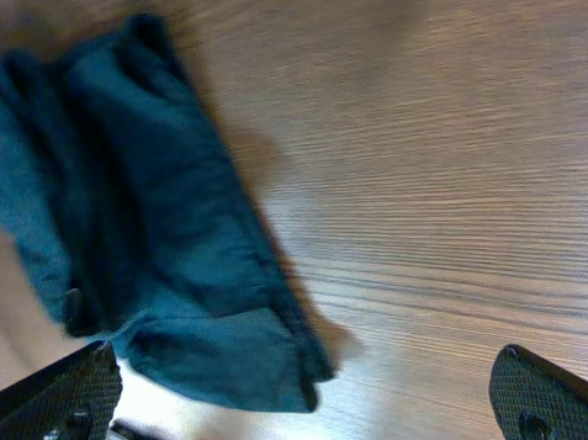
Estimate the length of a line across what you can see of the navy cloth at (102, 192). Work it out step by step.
True size ≈ 30.9 cm
Edges: (31, 55), (211, 402)
Apparent size = √((211 − 31)² + (402 − 55)²) = 391 px
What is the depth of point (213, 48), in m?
0.214
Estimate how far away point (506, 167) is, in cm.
16.5
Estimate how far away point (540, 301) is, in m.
0.184
